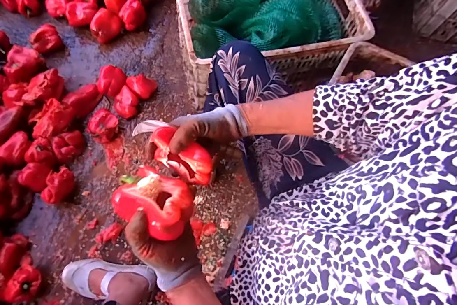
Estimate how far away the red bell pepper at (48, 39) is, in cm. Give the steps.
Edges: (41, 25), (56, 51)
True size ≈ 11.0 cm
Apparent size = √((56 − 41)² + (51 − 25)²) = 30 px
Focal length ≈ 290 px
Distance = focal length × true size / apparent size = 290 × 11.0 / 30 = 106.3 cm
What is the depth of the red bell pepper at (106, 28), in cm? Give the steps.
Edges: (95, 13), (117, 36)
True size ≈ 12.0 cm
Apparent size = √((117 − 95)² + (36 − 13)²) = 32 px
Distance = focal length × true size / apparent size = 290 × 12.0 / 32 = 108.8 cm
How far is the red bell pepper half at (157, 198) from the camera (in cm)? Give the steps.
Edges: (116, 189), (184, 229)
True size ≈ 11.1 cm
Apparent size = √((184 − 116)² + (229 − 189)²) = 79 px
Distance = focal length × true size / apparent size = 290 × 11.1 / 79 = 40.7 cm
